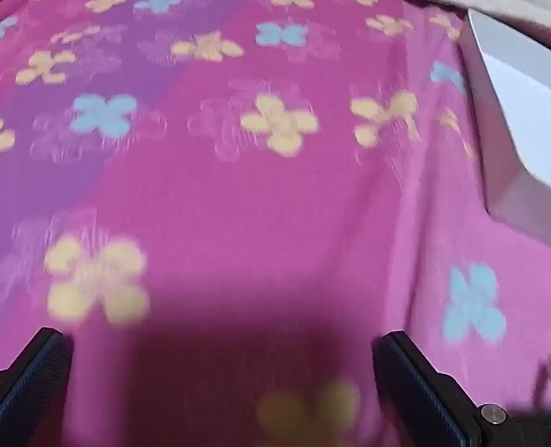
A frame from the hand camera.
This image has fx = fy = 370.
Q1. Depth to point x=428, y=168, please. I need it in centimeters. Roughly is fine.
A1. 16 centimeters

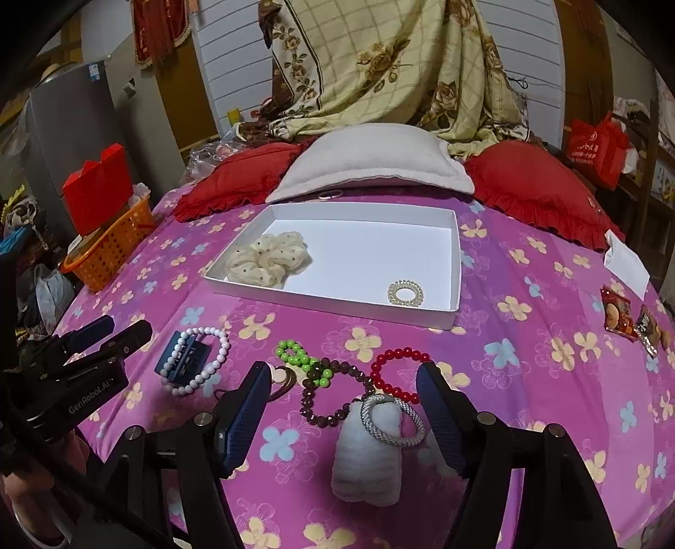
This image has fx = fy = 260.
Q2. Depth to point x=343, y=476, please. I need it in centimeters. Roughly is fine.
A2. 15 centimeters

